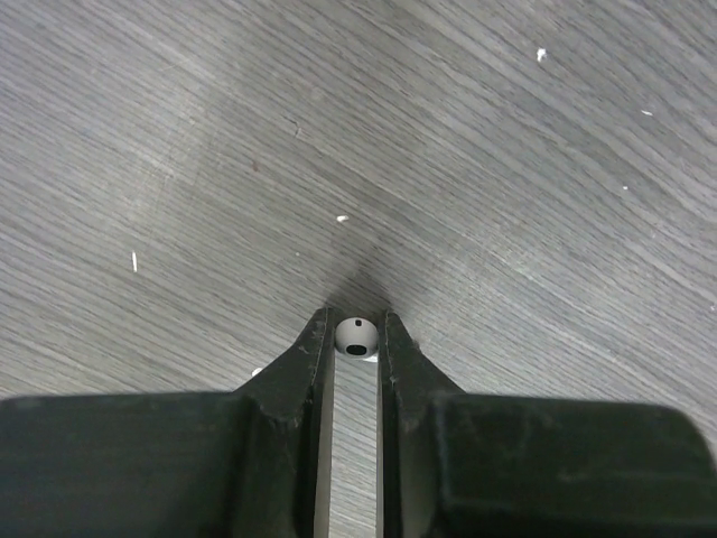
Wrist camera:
Is the surface at 503,62 nearer the camera than the surface at 115,376, or is it the reverse?

The surface at 503,62

The surface at 281,346 further away than the surface at 169,165? Write 1 for yes and 0 for no.

1

How far does the surface at 48,107 lie from the point of view of this shot (m)?

0.125 meters

